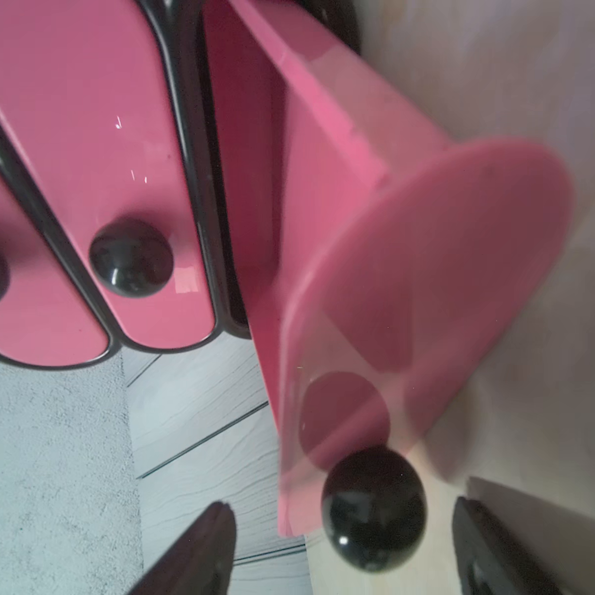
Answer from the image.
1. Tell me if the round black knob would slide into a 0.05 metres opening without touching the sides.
yes
